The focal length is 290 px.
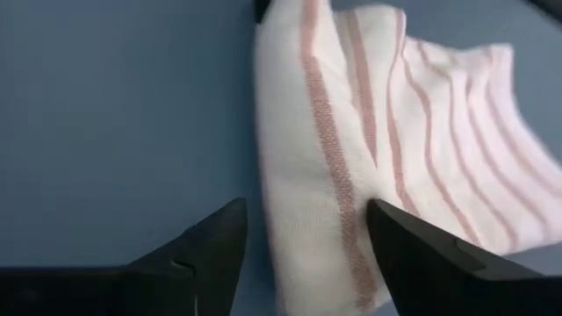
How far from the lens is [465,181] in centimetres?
20.0

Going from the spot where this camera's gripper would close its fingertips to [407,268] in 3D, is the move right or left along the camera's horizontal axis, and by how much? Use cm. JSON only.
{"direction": "right", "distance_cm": 2.4}

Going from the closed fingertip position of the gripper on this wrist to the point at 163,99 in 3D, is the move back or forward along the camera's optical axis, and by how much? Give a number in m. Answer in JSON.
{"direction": "forward", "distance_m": 0.030}

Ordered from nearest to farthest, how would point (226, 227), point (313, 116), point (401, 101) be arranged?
point (226, 227) → point (313, 116) → point (401, 101)

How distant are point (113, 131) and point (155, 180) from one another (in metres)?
0.03

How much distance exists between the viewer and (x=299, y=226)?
0.369ft

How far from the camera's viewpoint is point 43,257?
100mm

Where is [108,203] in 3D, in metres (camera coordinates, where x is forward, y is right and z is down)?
(0.114, -0.070, 0.018)

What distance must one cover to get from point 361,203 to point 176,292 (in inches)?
3.11

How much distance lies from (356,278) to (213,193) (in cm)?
7.1

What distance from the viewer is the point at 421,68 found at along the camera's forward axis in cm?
21.7

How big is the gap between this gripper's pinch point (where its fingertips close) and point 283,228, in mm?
14

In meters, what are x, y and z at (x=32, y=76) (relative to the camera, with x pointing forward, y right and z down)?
(0.119, -0.106, -0.035)

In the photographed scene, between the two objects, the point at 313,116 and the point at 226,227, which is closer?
the point at 226,227

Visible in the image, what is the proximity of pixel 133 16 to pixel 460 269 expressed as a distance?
0.579ft

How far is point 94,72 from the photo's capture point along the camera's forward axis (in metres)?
0.13

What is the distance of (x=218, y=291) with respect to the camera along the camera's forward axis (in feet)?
0.24

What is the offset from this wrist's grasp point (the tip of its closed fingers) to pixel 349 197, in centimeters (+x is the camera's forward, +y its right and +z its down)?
(0.2, 1.5, -0.4)

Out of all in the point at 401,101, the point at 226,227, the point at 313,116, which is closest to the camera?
the point at 226,227

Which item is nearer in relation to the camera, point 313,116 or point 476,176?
point 313,116

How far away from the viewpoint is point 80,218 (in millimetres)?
108

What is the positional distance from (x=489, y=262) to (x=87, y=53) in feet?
0.56

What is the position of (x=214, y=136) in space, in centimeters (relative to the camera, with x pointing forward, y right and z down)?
(14.3, -3.4, -1.1)

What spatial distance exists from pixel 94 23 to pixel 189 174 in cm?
8.9

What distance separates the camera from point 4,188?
10.2cm

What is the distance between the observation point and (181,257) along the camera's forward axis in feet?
0.20

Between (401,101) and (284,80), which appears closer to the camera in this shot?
(284,80)
